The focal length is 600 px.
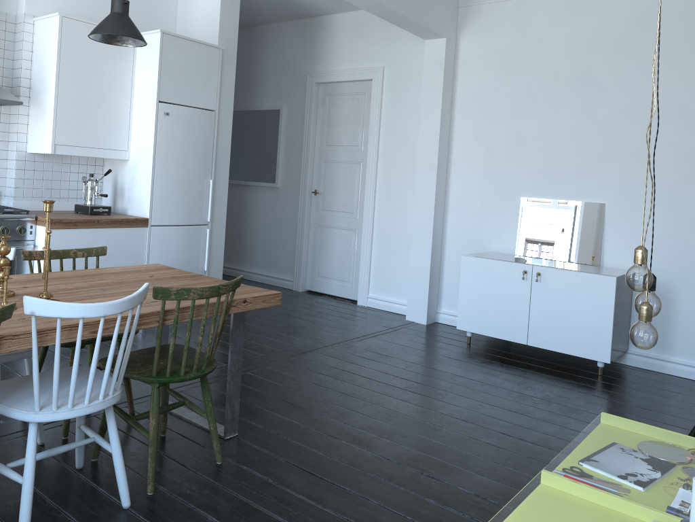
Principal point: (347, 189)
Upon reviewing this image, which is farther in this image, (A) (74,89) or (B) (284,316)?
(B) (284,316)

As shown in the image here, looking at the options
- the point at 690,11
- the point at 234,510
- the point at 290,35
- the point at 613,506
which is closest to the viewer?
the point at 234,510

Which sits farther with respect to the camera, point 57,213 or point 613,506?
point 613,506

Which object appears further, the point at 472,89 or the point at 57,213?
the point at 472,89

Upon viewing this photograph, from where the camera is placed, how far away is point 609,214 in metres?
4.77

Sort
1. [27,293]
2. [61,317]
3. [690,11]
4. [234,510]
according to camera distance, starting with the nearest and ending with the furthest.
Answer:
[61,317]
[234,510]
[27,293]
[690,11]

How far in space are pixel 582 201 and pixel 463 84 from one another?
1530 mm

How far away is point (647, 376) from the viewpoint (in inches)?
173

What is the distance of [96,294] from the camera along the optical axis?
2.60 m

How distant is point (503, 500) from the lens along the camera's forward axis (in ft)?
8.11

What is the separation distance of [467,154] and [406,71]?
110 cm

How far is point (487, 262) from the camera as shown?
4793 millimetres

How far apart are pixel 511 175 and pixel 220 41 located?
9.30 feet

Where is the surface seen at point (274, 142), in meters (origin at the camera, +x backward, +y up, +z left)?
(-7.05, 0.56, 0.86)

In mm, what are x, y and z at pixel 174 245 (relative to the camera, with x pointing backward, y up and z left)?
(-4933, -462, 1426)

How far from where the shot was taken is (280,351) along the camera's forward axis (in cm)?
439

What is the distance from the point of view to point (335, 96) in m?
6.61

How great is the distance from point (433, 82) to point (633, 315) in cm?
260

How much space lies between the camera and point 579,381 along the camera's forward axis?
13.6ft

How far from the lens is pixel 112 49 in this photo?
476 centimetres

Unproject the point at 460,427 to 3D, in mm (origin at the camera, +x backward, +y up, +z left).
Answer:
(-3203, -1275, -606)

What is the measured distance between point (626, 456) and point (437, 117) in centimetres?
542

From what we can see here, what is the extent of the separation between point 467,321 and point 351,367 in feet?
4.04
